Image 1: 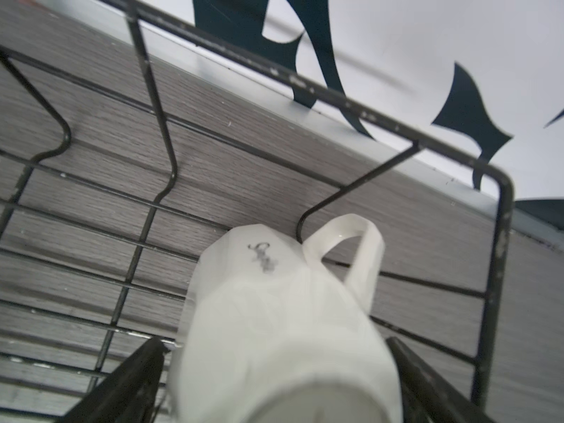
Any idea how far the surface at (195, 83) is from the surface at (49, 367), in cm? About 21.9 cm apart.
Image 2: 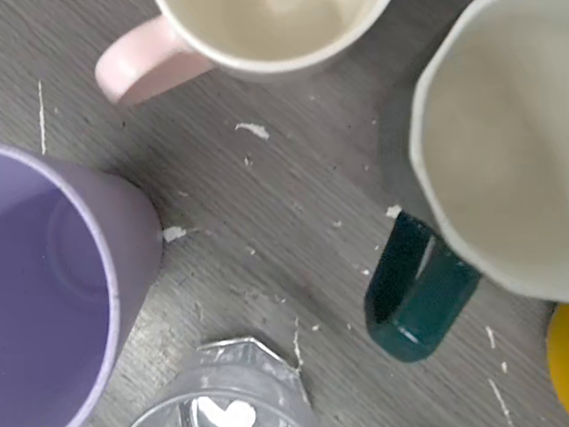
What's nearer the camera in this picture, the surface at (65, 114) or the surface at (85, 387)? The surface at (85, 387), by the look of it.
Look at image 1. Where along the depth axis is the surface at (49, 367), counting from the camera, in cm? Approximately 15.0 cm.
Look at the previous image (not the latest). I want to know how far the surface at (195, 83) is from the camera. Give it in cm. The surface at (195, 83) sits about 19.8 cm away.
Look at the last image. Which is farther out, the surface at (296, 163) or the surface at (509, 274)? The surface at (296, 163) sits farther back.
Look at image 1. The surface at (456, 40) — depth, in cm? Maybe 15.5 cm.
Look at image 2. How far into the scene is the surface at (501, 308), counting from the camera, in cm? Around 28.9 cm.
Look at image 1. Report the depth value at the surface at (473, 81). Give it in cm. 17.7 cm or so.
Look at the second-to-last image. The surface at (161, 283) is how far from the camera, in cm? I'd estimate 17.3 cm.
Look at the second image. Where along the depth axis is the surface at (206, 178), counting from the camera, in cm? Its depth is about 28.2 cm.
